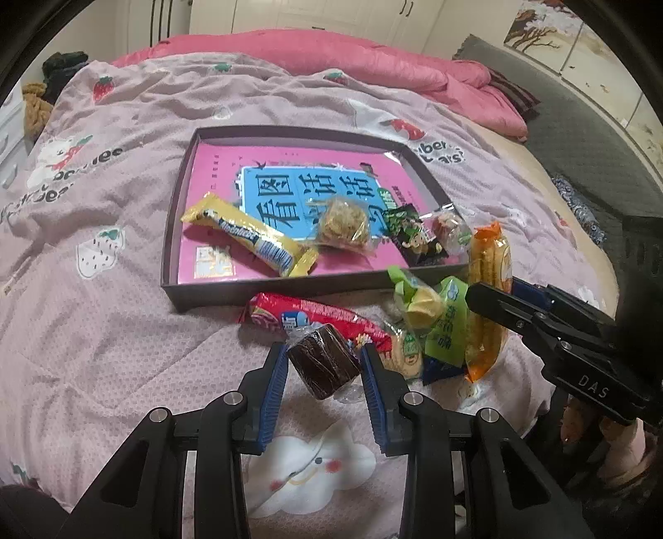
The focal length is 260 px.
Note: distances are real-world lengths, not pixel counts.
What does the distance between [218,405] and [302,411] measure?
97mm

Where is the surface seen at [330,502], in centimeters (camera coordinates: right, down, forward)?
(0.2, 14.8, 12.6)

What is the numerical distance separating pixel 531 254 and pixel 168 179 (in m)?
0.503

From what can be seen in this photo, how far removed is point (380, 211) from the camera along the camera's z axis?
275 millimetres

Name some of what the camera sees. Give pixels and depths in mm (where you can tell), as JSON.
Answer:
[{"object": "yellow bar", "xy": [249, 236], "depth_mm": 182}, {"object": "pink quilt", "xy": [332, 58]}, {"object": "dark shallow box", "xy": [265, 288], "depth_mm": 168}, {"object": "red packet", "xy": [315, 321]}, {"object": "brown wrapped cake", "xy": [323, 361], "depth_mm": 107}, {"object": "dark green packet", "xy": [414, 236], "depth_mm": 239}]

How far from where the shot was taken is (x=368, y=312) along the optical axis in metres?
0.204

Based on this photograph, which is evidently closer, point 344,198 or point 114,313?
point 114,313

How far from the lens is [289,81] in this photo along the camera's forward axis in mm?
409

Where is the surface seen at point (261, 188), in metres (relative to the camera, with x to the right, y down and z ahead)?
(-0.068, -0.100, 0.249)

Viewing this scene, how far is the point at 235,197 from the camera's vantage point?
0.233 m

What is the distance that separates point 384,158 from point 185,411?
1.246ft

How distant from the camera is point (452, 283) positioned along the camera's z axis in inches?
7.94

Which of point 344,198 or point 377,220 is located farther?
point 377,220

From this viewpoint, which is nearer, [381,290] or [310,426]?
[310,426]

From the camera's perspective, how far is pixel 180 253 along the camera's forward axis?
18.5cm

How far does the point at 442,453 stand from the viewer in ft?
0.173

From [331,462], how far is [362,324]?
100 millimetres

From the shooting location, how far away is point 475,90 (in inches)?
35.44
